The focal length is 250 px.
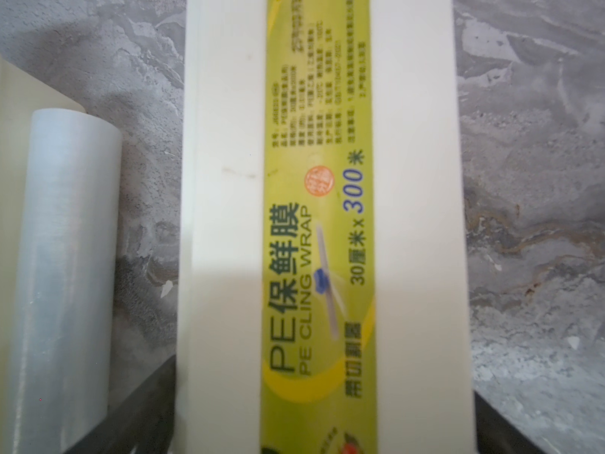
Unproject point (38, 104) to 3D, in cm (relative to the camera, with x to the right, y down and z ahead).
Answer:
(-18.3, -7.9, 17.5)

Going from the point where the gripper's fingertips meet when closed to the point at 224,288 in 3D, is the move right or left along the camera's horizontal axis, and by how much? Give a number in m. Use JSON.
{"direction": "left", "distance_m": 0.024}

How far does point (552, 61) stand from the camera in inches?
5.66

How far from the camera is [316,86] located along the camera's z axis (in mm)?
76

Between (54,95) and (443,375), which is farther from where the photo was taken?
(54,95)

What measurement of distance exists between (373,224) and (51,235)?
0.192 meters

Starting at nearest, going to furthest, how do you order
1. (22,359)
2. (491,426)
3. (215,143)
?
(491,426)
(215,143)
(22,359)

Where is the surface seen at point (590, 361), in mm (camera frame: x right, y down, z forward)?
(145, 63, 128)

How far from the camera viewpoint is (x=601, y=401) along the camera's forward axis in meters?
0.125

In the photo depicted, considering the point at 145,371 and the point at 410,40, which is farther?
the point at 145,371

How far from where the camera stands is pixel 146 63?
0.208 metres

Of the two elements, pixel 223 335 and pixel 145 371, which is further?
pixel 145 371

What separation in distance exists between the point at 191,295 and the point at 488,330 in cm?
15.2

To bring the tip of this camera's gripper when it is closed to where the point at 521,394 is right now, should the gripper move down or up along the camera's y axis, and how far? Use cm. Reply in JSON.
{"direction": "down", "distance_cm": 3.2}

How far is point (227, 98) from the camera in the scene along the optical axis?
8.2 centimetres

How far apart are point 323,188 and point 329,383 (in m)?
0.049

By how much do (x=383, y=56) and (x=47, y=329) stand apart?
213mm

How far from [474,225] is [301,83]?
0.126 metres

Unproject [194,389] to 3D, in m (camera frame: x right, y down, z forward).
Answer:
(-0.031, 0.044, 0.075)

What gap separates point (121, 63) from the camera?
0.214 m

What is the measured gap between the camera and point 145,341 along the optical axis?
7.19 inches

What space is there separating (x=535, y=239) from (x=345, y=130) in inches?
5.34

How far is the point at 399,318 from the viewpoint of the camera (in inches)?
2.57

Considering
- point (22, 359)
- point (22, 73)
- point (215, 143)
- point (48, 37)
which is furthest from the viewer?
point (48, 37)

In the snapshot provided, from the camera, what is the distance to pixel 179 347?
0.078 m

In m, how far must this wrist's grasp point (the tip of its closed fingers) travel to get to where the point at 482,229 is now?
0.122

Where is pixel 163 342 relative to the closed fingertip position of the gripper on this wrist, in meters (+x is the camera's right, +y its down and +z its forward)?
(-0.098, 0.026, 0.083)
